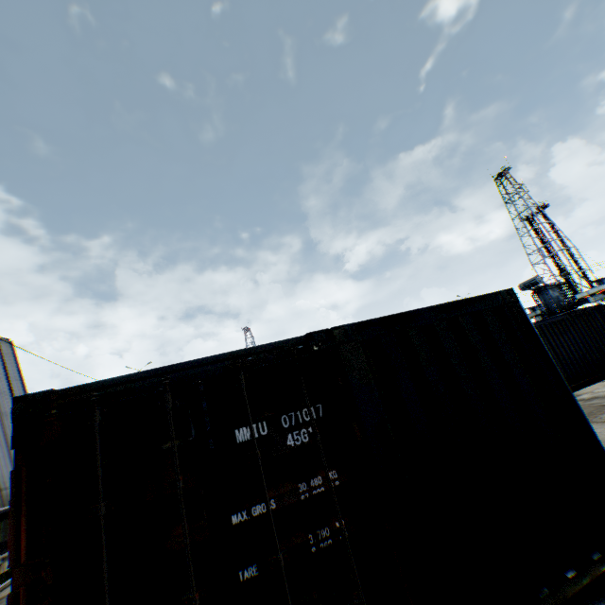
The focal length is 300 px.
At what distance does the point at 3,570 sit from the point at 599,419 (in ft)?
66.1

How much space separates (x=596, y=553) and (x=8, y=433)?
21812 millimetres

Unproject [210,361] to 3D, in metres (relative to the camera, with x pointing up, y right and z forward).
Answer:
(-0.54, -0.84, 2.76)

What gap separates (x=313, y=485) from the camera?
2551mm

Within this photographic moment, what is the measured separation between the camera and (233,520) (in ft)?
7.64

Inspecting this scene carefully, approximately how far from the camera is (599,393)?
34.3 ft

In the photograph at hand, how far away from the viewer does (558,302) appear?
87.5 ft

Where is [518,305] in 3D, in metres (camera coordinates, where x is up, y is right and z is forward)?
(-0.04, 2.73, 3.82)

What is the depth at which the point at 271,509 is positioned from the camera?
242 cm

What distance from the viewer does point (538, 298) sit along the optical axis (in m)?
27.1

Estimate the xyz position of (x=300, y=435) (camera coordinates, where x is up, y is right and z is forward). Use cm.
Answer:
(-118, -2, 268)

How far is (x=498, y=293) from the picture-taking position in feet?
12.6

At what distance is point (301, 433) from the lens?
8.82ft

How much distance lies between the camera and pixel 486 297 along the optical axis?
12.4ft

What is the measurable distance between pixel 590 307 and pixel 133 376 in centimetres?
1891

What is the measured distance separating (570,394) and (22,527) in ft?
16.9
